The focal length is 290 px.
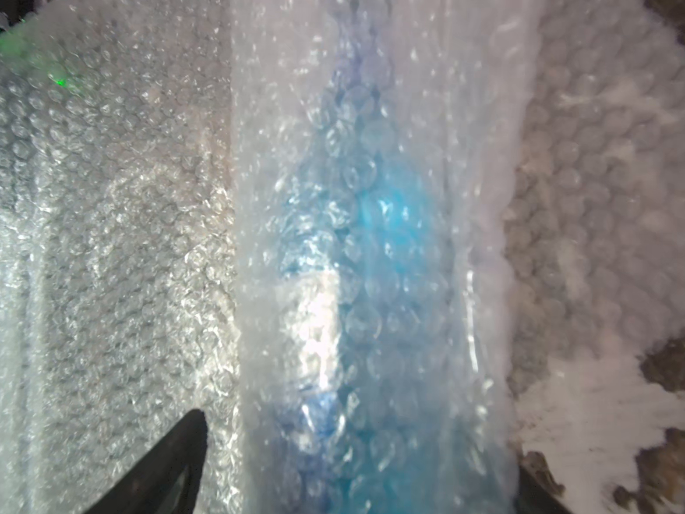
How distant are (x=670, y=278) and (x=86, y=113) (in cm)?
30.7

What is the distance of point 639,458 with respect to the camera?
117 mm

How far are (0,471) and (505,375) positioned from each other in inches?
10.83

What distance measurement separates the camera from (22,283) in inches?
6.63

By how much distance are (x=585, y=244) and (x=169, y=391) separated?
203mm

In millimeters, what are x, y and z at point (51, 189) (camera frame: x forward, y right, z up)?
(173, -183, 40)

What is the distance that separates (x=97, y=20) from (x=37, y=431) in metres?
0.239

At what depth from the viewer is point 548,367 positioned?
0.125 metres

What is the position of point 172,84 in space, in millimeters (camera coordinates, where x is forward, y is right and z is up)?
(167, -101, 94)

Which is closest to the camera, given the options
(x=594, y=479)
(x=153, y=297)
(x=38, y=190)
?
(x=594, y=479)

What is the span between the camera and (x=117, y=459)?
147 millimetres

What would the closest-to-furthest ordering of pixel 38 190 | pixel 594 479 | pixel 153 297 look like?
1. pixel 594 479
2. pixel 153 297
3. pixel 38 190

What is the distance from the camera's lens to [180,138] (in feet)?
0.533

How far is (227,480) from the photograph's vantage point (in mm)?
137

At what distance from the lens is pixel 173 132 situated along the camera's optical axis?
163mm

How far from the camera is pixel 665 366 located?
0.392ft

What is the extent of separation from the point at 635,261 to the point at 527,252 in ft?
0.126

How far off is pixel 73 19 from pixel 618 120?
12.40 inches

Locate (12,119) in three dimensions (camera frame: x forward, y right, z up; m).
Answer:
(0.173, -0.210, 0.081)

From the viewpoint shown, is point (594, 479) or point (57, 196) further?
point (57, 196)

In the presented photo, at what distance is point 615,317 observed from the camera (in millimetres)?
123

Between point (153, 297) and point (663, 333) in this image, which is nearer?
point (663, 333)
